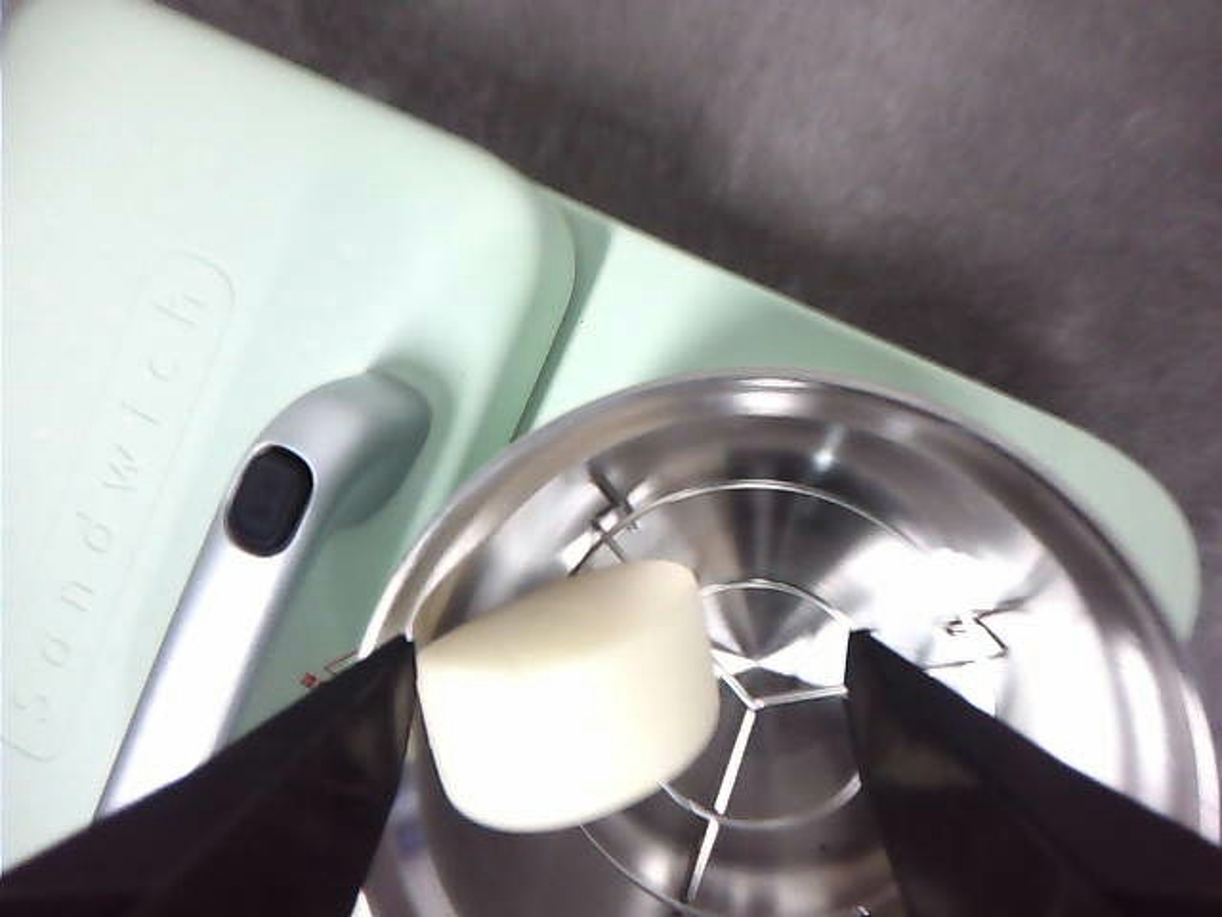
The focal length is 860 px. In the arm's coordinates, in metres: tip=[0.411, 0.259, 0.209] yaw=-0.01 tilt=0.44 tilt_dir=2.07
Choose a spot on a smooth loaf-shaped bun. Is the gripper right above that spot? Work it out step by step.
Smooth loaf-shaped bun: at (575, 698)
Where the gripper would land: (681, 612)
Gap right in the picture ~ -0.016 m
Gap up in the picture ~ -0.013 m
Picture right, in the arm's axes = (cos(yaw), sin(yaw)) = (cos(-0.01), sin(-0.01)) = (1.000, -0.010)
Picture up, in the arm's axes = (-sin(yaw), cos(yaw)) = (0.010, 1.000)
Move = gap right * picture right + gap up * picture up = -0.016 * (1.000, -0.010) + (-0.013) * (0.010, 1.000) = (-0.016, -0.013) m
Goal = tip + move = (0.411, 0.259) + (-0.016, -0.013) = (0.395, 0.246) m
Length of the move = sqrt((-0.016)**2 + (-0.013)**2) = 0.021 m
Lined up (within 0.02 m)? 0.021 >= 0.02, so no
